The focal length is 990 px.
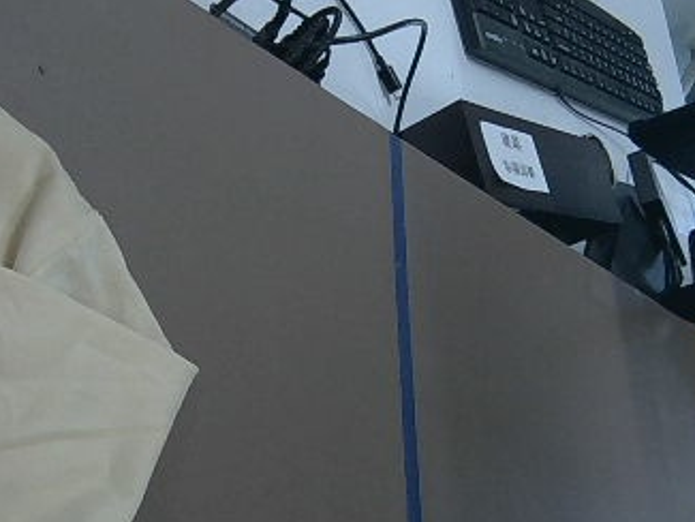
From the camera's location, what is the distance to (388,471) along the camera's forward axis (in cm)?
45.4

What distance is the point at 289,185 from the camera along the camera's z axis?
18.50 inches

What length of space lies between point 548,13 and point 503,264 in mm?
539

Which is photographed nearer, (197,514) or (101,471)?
(101,471)

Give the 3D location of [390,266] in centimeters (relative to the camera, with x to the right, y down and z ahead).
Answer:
(2.2, 0.3, 51.1)

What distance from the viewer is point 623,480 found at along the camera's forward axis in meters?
0.628

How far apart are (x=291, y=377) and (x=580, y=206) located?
0.463 meters

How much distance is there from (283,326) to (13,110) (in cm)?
14.4

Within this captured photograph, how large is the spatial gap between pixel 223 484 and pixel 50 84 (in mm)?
166

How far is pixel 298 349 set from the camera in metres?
0.435

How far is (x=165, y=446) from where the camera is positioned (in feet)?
1.190

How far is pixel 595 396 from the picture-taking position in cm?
63.8

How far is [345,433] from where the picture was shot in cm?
44.0

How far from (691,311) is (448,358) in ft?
1.783

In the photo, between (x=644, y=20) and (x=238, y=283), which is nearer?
(x=238, y=283)

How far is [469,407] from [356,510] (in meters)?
0.118

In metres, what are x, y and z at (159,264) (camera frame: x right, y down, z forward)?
(-0.074, 0.001, 0.390)

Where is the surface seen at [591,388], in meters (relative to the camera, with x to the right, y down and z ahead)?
(0.156, 0.082, 0.637)

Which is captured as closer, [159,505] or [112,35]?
[159,505]

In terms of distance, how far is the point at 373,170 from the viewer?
20.83 inches

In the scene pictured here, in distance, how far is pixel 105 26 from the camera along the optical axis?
413 mm

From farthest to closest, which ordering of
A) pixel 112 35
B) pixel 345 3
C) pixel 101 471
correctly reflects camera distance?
pixel 345 3
pixel 112 35
pixel 101 471

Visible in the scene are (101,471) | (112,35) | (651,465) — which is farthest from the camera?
(651,465)
